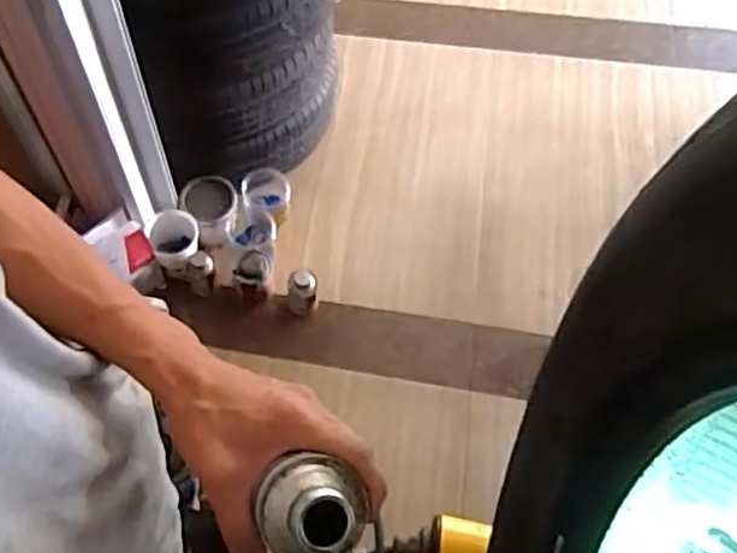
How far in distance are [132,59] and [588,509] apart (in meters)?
1.083

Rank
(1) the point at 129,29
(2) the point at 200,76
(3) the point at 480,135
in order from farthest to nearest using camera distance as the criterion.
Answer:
(3) the point at 480,135 > (2) the point at 200,76 > (1) the point at 129,29

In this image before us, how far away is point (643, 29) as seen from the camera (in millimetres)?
2059

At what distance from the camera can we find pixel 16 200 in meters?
0.437

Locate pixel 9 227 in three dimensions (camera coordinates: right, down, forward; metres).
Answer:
(-0.221, -0.030, 0.419)

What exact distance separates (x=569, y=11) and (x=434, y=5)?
1.240 feet

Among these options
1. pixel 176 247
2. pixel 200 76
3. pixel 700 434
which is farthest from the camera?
pixel 176 247

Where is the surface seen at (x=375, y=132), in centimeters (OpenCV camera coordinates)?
(1.3, -37.0, 189.5)

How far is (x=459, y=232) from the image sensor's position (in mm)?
1737

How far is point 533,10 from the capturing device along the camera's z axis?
7.088 feet

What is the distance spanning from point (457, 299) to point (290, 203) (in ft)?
1.417

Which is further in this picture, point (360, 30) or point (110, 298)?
point (360, 30)

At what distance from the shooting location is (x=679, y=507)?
539mm

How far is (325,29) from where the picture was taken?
149.0 centimetres

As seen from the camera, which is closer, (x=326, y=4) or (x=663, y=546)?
(x=663, y=546)

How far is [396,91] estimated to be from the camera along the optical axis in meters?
1.947

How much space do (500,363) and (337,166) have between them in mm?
615

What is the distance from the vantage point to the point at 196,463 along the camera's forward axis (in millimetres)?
421

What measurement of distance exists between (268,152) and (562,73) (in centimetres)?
85.5

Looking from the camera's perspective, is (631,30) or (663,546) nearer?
(663,546)

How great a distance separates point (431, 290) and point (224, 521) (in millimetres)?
1266

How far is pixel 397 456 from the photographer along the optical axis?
4.964ft

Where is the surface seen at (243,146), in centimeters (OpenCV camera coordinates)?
(-27.5, -28.6, 156.6)
